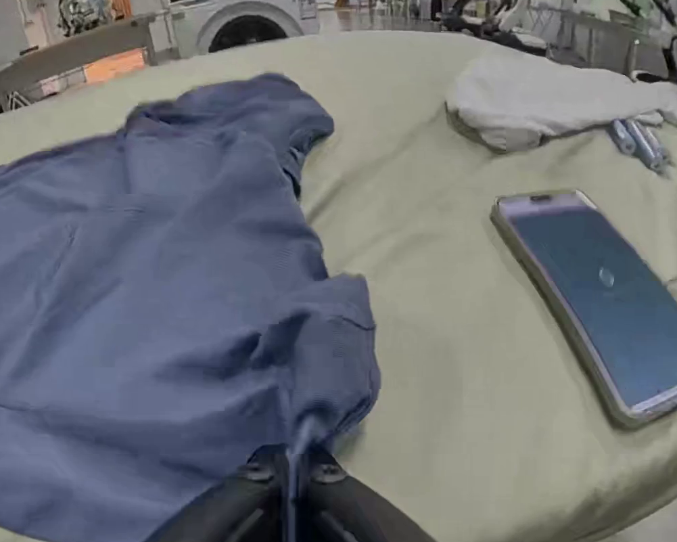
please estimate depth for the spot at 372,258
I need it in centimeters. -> I'd say 19.4 centimeters.
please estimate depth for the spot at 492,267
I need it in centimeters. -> I'd say 18.5 centimeters.
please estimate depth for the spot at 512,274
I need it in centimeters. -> I'd say 18.0 centimeters.
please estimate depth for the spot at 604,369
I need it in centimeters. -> I'd say 12.7 centimeters.
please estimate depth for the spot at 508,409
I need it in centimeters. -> I'd say 12.8 centimeters.
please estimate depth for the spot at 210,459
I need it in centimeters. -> I'd say 15.5 centimeters.
